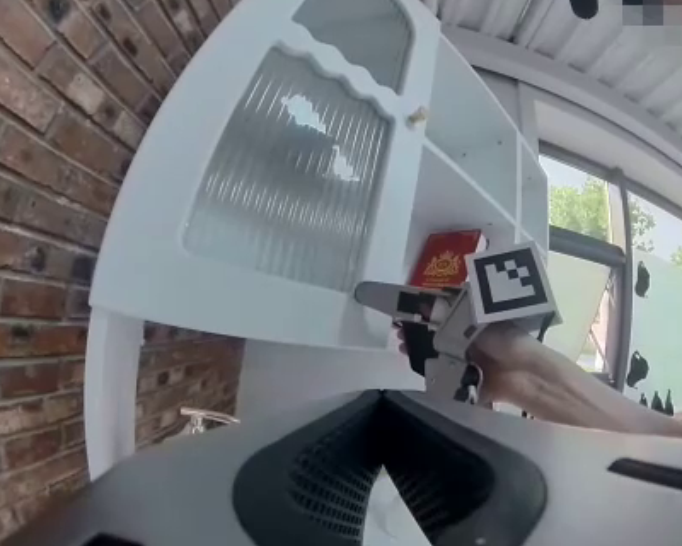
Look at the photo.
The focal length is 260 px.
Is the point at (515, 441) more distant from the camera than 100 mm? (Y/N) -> N.
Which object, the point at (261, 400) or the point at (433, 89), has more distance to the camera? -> When the point at (261, 400) and the point at (433, 89) are compared by camera distance, the farther is the point at (261, 400).
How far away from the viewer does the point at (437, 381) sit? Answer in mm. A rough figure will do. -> Looking through the camera, the point at (437, 381) is about 209 mm away.
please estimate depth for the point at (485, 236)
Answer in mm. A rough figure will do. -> The point at (485, 236) appears at a camera distance of 586 mm.
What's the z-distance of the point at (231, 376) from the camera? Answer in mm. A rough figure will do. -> The camera sees the point at (231, 376) at a depth of 935 mm.
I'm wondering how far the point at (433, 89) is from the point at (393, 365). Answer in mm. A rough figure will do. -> Measured point to point, the point at (393, 365) and the point at (433, 89) are 895 mm apart.
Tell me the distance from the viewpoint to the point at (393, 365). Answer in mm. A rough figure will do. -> Measured from the camera, the point at (393, 365) is 896 mm away.
